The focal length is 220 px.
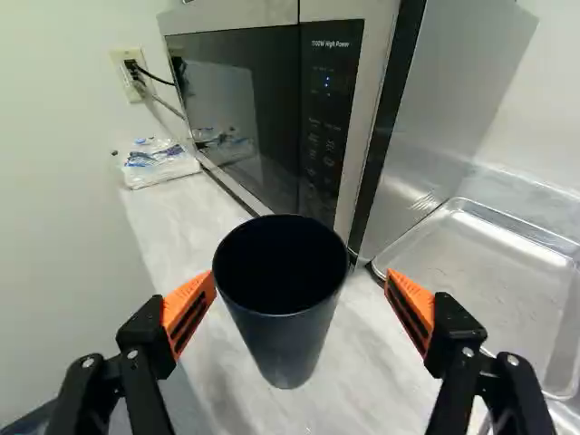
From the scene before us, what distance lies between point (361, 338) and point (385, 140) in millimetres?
227

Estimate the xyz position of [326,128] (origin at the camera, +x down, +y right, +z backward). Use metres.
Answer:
(-0.087, 0.025, -0.192)

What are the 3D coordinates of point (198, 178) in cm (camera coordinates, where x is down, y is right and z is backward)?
(-12.4, -25.6, -55.9)

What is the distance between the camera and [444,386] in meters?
0.090

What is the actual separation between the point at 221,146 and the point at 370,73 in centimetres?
33.5

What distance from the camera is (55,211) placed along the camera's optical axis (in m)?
0.560

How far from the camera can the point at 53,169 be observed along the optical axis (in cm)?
51.6

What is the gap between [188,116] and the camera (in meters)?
0.498

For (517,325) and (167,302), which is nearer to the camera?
(167,302)

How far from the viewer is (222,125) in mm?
368

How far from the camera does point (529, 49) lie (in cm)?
33.9

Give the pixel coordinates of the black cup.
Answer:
(287,349)

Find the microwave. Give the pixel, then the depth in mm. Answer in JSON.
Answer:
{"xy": [262, 119], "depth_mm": 264}

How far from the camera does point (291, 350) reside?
0.147m

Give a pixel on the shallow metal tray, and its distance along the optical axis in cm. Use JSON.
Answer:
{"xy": [479, 272], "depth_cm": 34.3}

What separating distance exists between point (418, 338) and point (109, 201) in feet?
2.689

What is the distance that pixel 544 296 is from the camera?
30.4 cm

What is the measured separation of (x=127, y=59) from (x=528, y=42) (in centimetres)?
79.3

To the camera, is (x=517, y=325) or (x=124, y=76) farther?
(x=124, y=76)

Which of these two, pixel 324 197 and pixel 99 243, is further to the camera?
pixel 99 243

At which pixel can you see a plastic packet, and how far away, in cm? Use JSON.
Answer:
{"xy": [159, 163], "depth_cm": 53.8}
